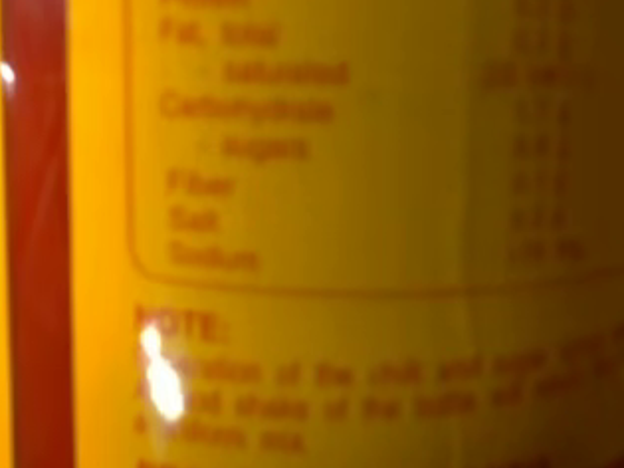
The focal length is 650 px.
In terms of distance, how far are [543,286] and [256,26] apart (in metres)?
0.034

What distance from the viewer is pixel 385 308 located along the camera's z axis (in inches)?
2.17

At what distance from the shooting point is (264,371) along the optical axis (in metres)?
0.055

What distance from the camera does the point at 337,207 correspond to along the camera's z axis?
2.10 inches

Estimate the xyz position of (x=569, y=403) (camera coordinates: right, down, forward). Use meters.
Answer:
(0.024, 0.016, 0.061)

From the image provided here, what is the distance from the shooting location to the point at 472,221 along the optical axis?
5.6cm

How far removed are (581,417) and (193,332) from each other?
37 mm

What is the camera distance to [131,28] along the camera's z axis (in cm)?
5.3

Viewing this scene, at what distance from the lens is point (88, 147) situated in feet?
0.181

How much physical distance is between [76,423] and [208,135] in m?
0.029

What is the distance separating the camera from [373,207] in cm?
5.4

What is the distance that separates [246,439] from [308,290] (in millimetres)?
14

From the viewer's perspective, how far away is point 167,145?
5.4cm

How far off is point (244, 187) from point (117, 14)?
1.8 cm

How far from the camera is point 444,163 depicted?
5.5cm

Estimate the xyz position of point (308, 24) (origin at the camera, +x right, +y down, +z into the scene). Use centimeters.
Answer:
(0.0, -1.7, 5.1)

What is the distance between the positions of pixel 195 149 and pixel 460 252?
0.080ft

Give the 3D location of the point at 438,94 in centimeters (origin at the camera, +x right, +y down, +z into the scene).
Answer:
(1.1, -1.2, 5.4)
